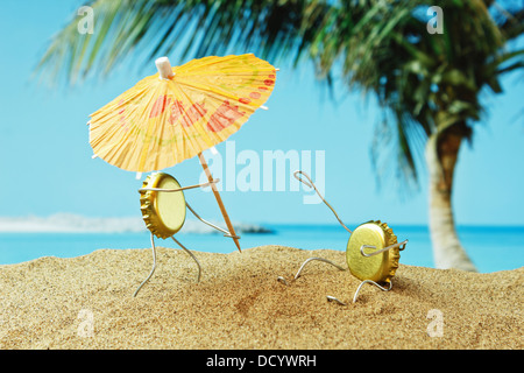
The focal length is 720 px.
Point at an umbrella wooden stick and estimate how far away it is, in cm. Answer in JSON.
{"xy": [219, 199], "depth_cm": 33.7}
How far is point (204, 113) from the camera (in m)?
0.319
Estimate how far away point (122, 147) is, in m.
0.328
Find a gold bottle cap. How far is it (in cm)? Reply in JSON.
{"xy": [162, 205], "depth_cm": 33.3}
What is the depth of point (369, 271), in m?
0.332
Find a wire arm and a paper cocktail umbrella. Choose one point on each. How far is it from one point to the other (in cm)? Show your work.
Wire arm: at (319, 195), depth ~ 34.7 cm
Paper cocktail umbrella: at (181, 114), depth ~ 32.2 cm
Offset in the image plane ~ 7.4 cm
Depth offset = 34.7 - 32.2 = 2.5 cm
Total distance = sqrt(offset in the image plane**2 + depth offset**2) = sqrt(7.4**2 + 2.5**2) = 7.8 cm
